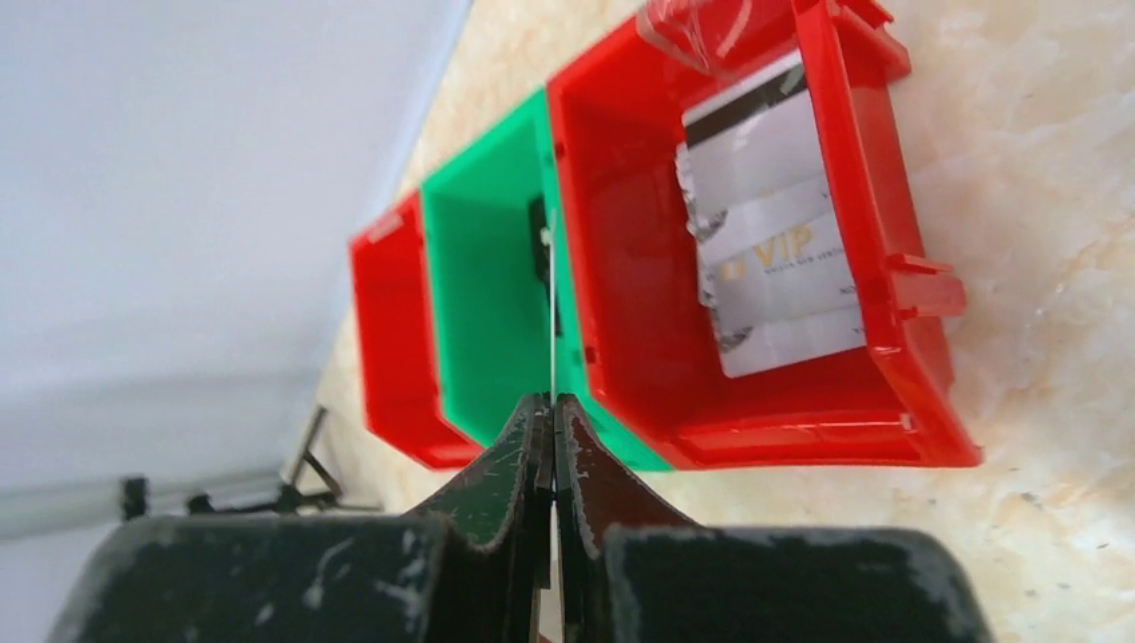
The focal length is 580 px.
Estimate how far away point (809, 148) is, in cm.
23.5
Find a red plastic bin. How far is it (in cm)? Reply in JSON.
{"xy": [849, 407], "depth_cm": 20.0}
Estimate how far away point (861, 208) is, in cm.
15.8
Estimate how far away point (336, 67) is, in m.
0.459
